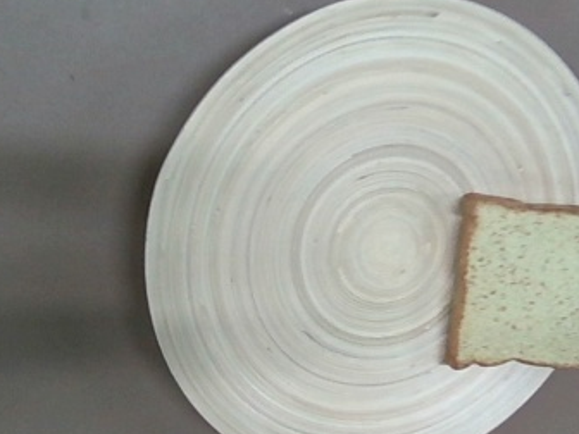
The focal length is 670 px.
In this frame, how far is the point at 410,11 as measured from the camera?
14.00 inches

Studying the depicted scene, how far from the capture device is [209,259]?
1.233 feet

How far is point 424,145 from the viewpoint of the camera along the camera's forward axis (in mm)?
405

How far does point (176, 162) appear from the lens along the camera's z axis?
34.1 centimetres

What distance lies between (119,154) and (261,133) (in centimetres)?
7.7

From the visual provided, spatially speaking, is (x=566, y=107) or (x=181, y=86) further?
(x=566, y=107)

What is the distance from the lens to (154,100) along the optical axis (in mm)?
372

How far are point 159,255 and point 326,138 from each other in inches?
4.48

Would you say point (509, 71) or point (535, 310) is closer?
point (509, 71)

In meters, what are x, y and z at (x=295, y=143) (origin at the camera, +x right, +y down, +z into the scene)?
(0.004, -0.040, 0.379)

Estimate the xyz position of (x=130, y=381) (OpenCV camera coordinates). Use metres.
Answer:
(-0.095, 0.099, 0.407)

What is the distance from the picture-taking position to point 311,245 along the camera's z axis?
0.406 meters

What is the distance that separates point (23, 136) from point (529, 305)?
31.2cm

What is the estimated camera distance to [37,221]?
0.370 meters

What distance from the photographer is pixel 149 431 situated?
16.45 inches

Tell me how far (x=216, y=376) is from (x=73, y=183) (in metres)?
0.132

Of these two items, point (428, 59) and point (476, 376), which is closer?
point (428, 59)

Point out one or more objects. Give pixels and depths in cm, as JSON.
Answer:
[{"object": "plate", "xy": [329, 231], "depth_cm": 40.7}]
